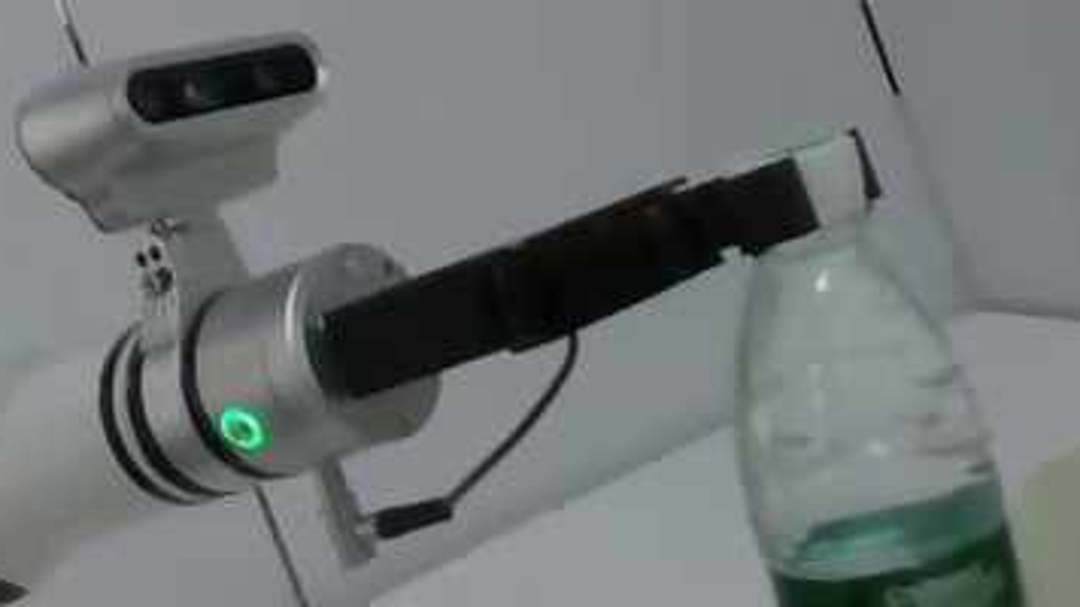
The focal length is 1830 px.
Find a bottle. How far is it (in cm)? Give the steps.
Position in the image: (872, 484)
Edge pixels: (760, 540), (996, 481)
Span in the image = √((996 - 760)² + (540 - 481)²) = 243 px
Physical span ≈ 5.6 cm
Distance = focal length · physical span / span in the image = 1830 · 5.6 / 243 = 42.2 cm
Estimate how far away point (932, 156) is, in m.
1.028
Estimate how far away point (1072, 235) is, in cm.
93.0
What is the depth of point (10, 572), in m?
0.580
